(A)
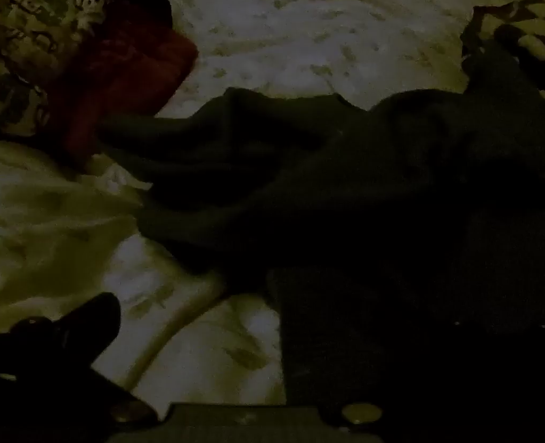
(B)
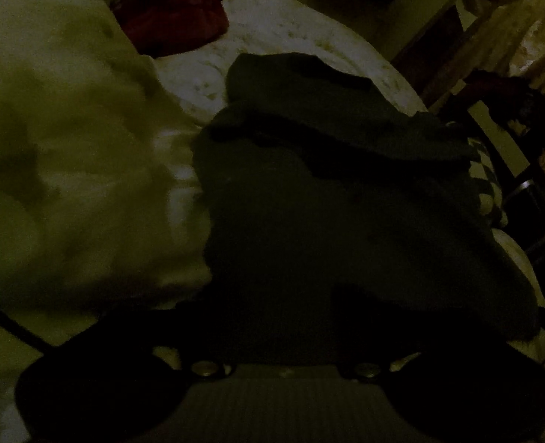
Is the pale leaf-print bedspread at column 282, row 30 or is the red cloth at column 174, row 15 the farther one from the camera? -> The pale leaf-print bedspread.
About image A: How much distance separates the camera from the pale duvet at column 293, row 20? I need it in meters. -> 0.613 m.
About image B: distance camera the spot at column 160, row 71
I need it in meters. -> 0.329 m.
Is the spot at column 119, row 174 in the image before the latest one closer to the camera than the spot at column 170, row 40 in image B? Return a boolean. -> False
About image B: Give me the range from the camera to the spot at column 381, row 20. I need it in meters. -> 1.557 m.
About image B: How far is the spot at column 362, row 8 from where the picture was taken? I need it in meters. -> 1.449 m.
